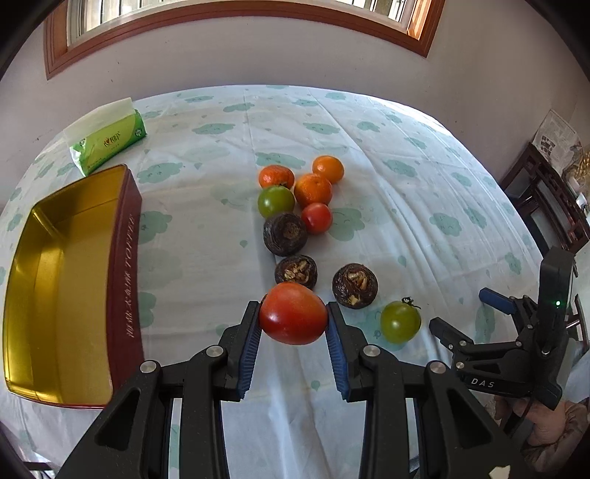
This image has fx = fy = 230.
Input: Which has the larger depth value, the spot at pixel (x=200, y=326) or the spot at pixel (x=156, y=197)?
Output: the spot at pixel (x=156, y=197)
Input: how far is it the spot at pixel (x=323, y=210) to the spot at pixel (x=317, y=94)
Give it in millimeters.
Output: 460mm
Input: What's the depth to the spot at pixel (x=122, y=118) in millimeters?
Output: 242mm
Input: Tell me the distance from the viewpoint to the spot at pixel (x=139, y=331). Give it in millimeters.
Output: 148mm
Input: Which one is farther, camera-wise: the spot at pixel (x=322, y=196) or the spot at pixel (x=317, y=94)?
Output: the spot at pixel (x=317, y=94)
